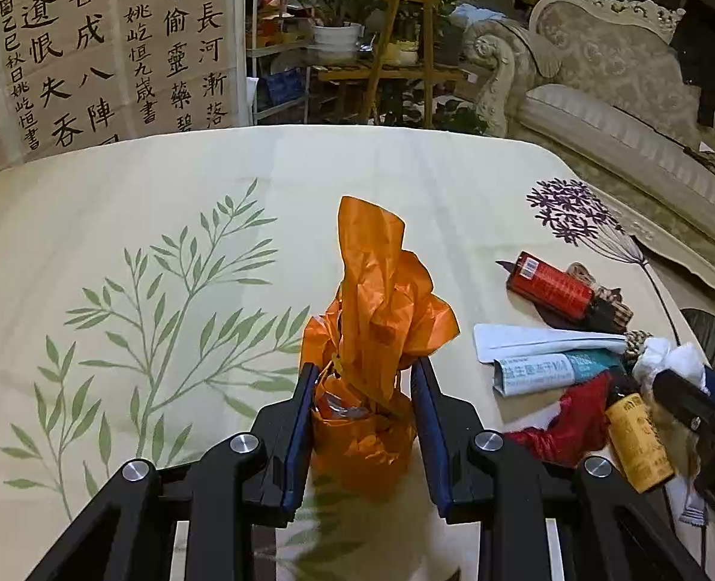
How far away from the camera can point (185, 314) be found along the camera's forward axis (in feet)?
0.60

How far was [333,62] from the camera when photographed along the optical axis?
38.94 inches

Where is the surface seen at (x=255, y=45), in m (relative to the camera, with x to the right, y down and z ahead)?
(-0.344, -0.813, 0.994)

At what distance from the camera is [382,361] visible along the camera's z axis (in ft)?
0.32

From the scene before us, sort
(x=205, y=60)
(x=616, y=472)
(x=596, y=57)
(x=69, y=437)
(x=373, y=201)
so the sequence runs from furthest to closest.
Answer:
1. (x=596, y=57)
2. (x=205, y=60)
3. (x=373, y=201)
4. (x=69, y=437)
5. (x=616, y=472)

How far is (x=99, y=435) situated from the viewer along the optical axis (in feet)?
0.43

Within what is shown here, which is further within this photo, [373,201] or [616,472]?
[373,201]

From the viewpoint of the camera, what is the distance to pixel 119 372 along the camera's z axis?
15.3cm

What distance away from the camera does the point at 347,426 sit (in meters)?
0.10

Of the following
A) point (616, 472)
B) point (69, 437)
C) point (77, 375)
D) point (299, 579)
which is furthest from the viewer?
point (77, 375)

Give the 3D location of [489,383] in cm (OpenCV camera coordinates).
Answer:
(6.4, 4.6, 16.8)

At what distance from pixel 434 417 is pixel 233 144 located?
31.6 centimetres

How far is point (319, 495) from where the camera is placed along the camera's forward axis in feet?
0.42

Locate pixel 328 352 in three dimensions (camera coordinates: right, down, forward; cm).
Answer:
(-0.9, 1.9, 11.3)

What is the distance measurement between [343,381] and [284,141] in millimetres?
284

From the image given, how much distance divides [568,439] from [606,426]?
0.88 inches

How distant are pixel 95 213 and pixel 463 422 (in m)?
0.30

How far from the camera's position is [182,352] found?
167mm

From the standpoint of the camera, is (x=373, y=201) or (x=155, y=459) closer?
(x=155, y=459)

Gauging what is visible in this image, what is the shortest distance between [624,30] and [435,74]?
1.33 metres

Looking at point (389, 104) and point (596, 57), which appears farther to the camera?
point (596, 57)

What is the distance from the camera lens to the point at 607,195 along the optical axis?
1.25 metres

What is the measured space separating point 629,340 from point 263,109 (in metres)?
1.35
